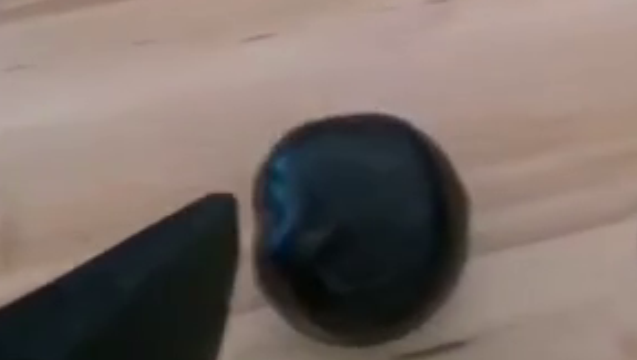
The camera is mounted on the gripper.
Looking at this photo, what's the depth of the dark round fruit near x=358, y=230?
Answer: The dark round fruit near x=358, y=230 lies at roughly 16.5 centimetres from the camera.
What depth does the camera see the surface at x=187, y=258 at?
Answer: The camera is separated from the surface at x=187, y=258 by 8.8 centimetres.
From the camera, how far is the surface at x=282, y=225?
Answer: Along the camera's viewing axis, the surface at x=282, y=225 is 16.7 centimetres out.
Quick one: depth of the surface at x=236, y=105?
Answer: The camera is separated from the surface at x=236, y=105 by 22.8 centimetres.
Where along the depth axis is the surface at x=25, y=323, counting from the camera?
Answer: The distance between the lens and the surface at x=25, y=323 is 7.0 centimetres.
